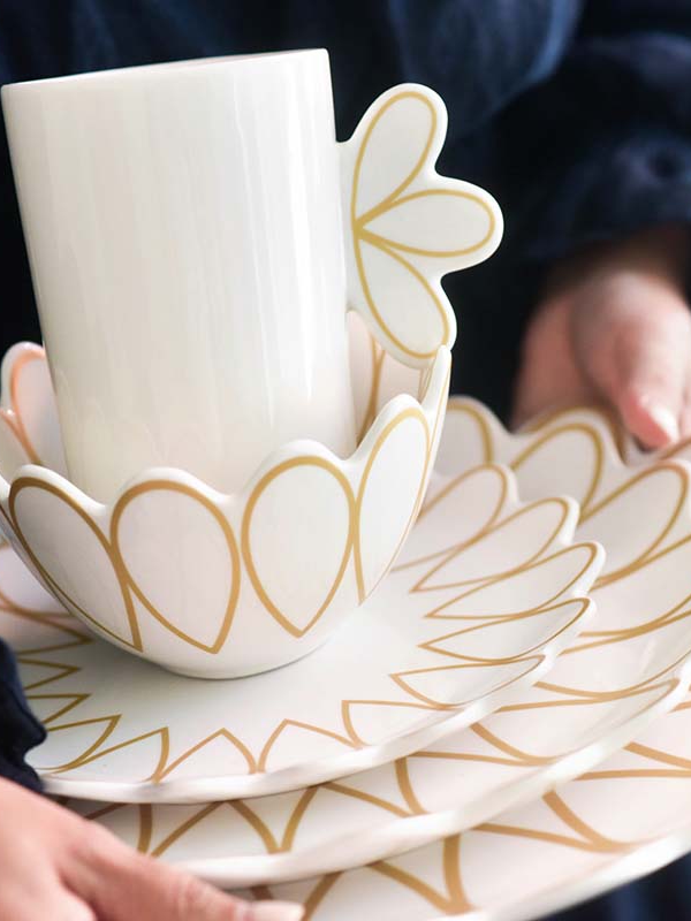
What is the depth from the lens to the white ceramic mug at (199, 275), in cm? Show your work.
Edge pixels: (173, 62), (227, 493)
Real span parallel to the image plane ≈ 11.1 cm
Apparent span = sqrt((227 - 173)^2 + (493 - 62)^2) = 434 px
Focal length ≈ 1170 px
Depth = focal length * real span / apparent span = 1170 * 11.1 / 434 = 29.9 cm
